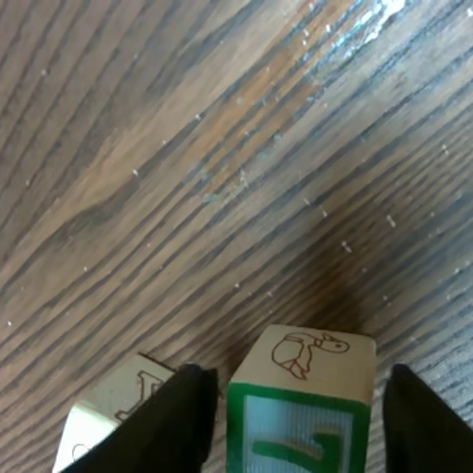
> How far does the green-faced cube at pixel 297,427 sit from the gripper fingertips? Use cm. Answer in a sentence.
The green-faced cube at pixel 297,427 sits 1.0 cm from the gripper's fingertips.
